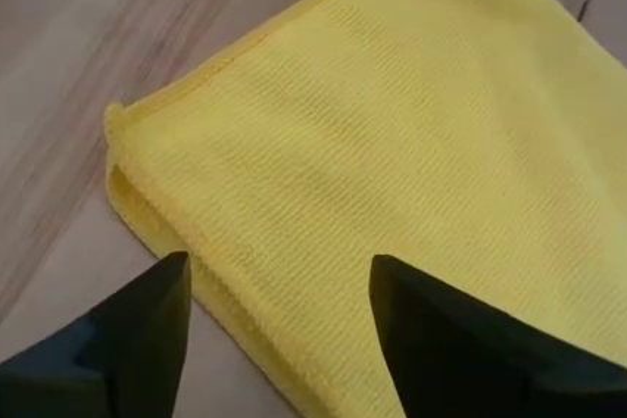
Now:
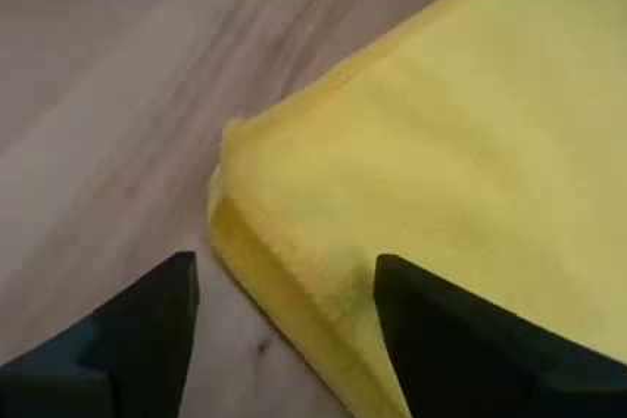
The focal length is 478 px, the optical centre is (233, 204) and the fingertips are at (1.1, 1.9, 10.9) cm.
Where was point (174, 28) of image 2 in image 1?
[69, 37]
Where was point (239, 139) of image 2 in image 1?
[120, 121]
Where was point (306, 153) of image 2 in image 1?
[185, 132]
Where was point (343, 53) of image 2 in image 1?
[218, 47]
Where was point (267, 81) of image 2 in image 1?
[149, 76]
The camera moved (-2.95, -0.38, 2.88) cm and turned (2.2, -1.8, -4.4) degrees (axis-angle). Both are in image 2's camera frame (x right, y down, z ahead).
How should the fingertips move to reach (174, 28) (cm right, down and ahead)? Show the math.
Match in image 1: (69, 37)
Lens distortion: small
Without the rotation = (69, 37) rotated by (-2.2, 1.8, 4.4) degrees = (100, 48)
Parallax in x = 100 − 174 = -74 px
Pixels from centre = 100 − 233 = -133 px
Depth = (focal length × move right − pixels from centre × move ahead) ÷ parallax = (478 × (-2.95) − (-133) × 2.88) ÷ (-74) = (-1410.1 − (-383.04)) ÷ (-74) = -1027.06 ÷ (-74) = 13.9 cm
Right of the camera = (x − centre x) × depth ÷ focal length = (174 − 233) × 13.9 ÷ 478 = -1.7 cm
Down from the camera = (y − centre y) × depth ÷ focal length = (28 − 204) × 13.9 ÷ 478 = -5.1 cm
Offset = (right, down, depth) − fingertips = (-1.7, -5.1, 13.9) − (1.1, 1.9, 10.9) = (-2.8, -7.0, 3.0) cm
Between the fingers? no
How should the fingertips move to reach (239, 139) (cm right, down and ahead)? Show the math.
Match in image 1: (120, 121)
Lens distortion: small
Without the rotation = (120, 121) rotated by (-2.2, 1.8, 4.4) degrees = (142, 133)
Parallax in x = 142 − 239 = -97 px
Pixels from centre = 142 − 233 = -91 px
Depth = (focal length × move right − pixels from centre × move ahead) ÷ parallax = (478 × (-2.95) − (-91) × 2.88) ÷ (-97) = (-1410.1 − (-262.08)) ÷ (-97) = -1148.02 ÷ (-97) = 11.8 cm
Right of the camera = (x − centre x) × depth ÷ focal length = (239 − 233) × 11.8 ÷ 478 = 0.1 cm
Down from the camera = (y − centre y) × depth ÷ focal length = (139 − 204) × 11.8 ÷ 478 = -1.6 cm
Offset = (right, down, depth) − fingertips = (0.1, -1.6, 11.8) − (1.1, 1.9, 10.9) = (-1.0, -3.5, 0.9) cm
Between the fingers? no
